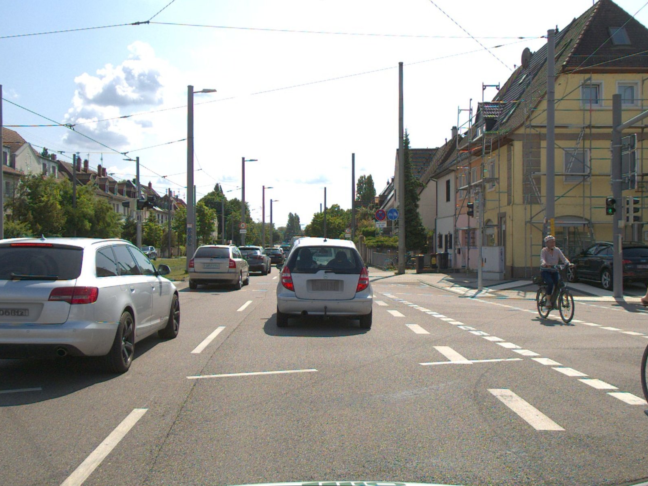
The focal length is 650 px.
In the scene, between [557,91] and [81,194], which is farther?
[81,194]

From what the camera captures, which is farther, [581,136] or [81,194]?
[81,194]

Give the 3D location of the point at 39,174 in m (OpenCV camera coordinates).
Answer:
(-31.40, -7.23, 71.98)

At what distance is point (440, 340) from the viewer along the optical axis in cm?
1015

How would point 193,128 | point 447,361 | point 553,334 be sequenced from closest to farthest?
point 447,361 → point 553,334 → point 193,128

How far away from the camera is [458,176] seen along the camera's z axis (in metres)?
40.4

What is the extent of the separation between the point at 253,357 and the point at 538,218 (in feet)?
77.2

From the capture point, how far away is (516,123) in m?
30.3

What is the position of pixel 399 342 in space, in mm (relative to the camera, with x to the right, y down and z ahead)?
(1139, 1433, 9905)

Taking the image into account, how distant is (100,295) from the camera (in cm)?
653

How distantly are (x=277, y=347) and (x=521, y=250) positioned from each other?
22.3 meters

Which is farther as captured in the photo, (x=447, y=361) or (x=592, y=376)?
(x=447, y=361)

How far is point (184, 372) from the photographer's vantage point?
7.26m

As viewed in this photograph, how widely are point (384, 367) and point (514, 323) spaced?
5769 mm

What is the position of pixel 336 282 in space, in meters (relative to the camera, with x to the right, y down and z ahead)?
(0.21, 0.64, 11.09)

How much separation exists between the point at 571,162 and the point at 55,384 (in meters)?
26.9

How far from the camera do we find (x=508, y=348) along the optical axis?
9.49 metres

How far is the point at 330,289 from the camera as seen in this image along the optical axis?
36.6 feet

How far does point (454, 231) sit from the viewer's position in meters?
41.4

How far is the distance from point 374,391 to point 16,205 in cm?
6203

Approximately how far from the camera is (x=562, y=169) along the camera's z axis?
29234 millimetres

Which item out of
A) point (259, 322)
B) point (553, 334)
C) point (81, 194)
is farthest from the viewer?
point (81, 194)

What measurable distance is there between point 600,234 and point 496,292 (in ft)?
30.5
